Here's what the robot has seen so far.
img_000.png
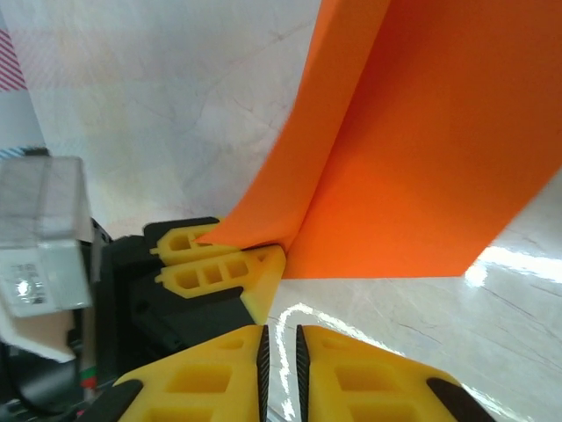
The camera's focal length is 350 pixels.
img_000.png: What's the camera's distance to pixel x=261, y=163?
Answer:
About 7.3 in.
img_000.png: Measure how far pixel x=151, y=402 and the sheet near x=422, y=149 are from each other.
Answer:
About 4.3 in.
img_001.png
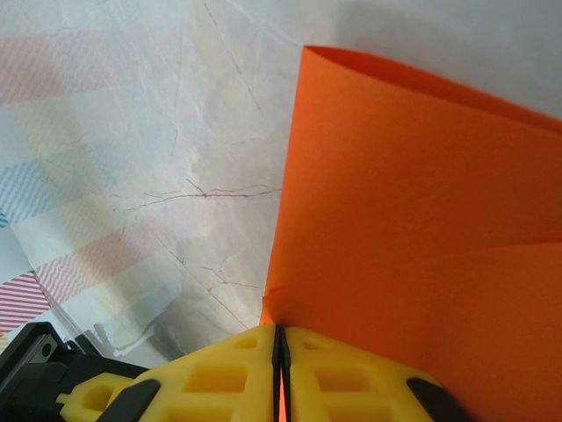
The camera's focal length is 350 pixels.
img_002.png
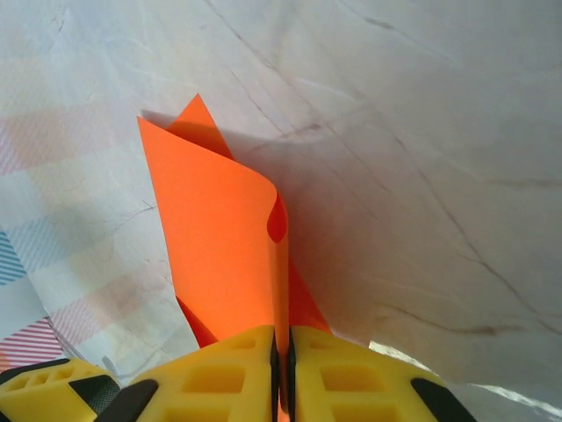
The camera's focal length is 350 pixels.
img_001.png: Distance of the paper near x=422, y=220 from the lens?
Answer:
About 2.0 in.
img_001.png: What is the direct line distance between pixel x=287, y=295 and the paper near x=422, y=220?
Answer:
About 1.6 in.
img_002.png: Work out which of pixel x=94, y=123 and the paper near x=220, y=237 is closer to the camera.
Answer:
The paper near x=220, y=237.
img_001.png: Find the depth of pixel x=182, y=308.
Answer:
About 5.6 in.
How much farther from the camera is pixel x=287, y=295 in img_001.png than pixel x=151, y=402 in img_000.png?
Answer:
0.9 in.
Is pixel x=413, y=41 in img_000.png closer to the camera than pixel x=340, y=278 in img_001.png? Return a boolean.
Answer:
False
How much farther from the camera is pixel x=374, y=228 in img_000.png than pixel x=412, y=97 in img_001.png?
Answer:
4.0 in.
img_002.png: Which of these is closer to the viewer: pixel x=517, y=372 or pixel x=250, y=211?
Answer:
Pixel x=517, y=372.
